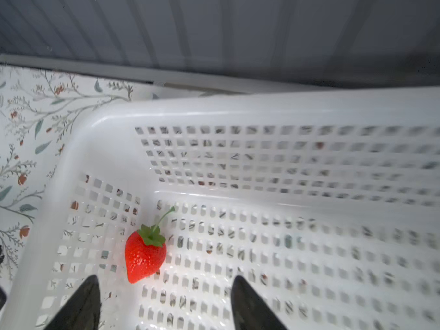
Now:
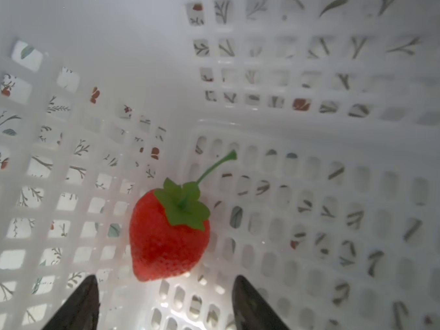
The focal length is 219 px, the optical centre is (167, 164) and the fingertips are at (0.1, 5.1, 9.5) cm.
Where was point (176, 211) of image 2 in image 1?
[148, 239]
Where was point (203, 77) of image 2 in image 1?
[156, 171]
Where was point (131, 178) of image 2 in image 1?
[123, 226]
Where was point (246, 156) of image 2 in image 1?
[182, 209]
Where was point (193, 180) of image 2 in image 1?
[156, 223]
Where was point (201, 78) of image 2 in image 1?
[155, 172]
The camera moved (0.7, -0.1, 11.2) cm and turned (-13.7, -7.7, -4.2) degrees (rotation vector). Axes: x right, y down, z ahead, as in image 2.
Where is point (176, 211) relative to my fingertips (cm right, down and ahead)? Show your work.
Match in image 1: (148, 239)
Lens distortion: small, but non-square pixels can throw off triangulation
Depth ≈ 11.9 cm
Right of the camera ≈ 0.5 cm
Down from the camera ≈ 2.4 cm
From the fingertips = (right, down, depth) - fingertips = (0.5, 2.4, 11.9) - (0.1, 5.1, 9.5) = (0.4, -2.7, 2.4) cm
Would the fingertips close on that exact spot? no
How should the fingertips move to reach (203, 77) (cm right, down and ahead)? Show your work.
Match in image 1: (156, 171)
Lens distortion: small, but non-square pixels can throw off triangulation
Depth ≈ 11.0 cm
Right of the camera ≈ 1.8 cm
Down from the camera ≈ -4.1 cm
From the fingertips = (right, down, depth) - fingertips = (1.8, -4.1, 11.0) - (0.1, 5.1, 9.5) = (1.7, -9.2, 1.5) cm
Would the fingertips close on that exact spot? no
